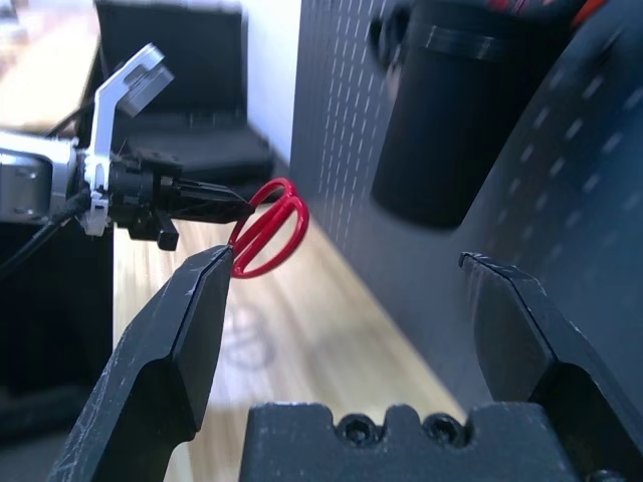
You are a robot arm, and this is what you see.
* **the spot at x=366, y=85 ↔ the spot at x=245, y=82 distance (mm):** 1092
* **the spot at x=590, y=63 or the spot at x=541, y=252 farther away:** spot at x=541, y=252
* **the spot at x=366, y=85 or the spot at x=283, y=227 in front:** spot at x=366, y=85
* **estimated depth of the spot at x=509, y=237 (mm):** 290
